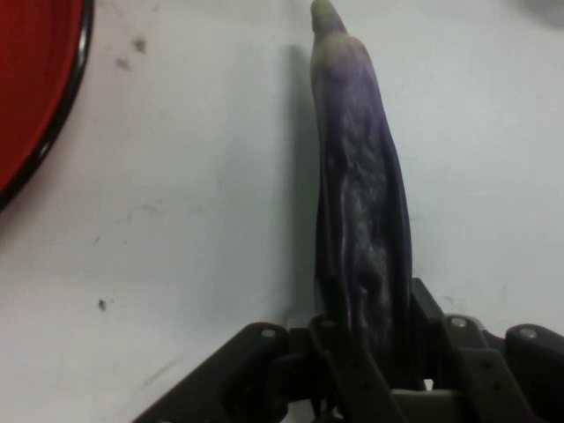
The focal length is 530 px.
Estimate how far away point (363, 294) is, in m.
0.159
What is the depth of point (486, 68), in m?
0.249
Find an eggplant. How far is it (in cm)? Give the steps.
Pixel: (363, 248)
Endpoints: (320, 195), (403, 192)
Size in pixels = √((403 - 320)² + (195 - 192)²) = 83 px
Actual size ≈ 2.7 cm
Depth = focal length × actual size / size in pixels = 530 × 2.7 / 83 = 17.2 cm
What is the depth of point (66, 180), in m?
0.232
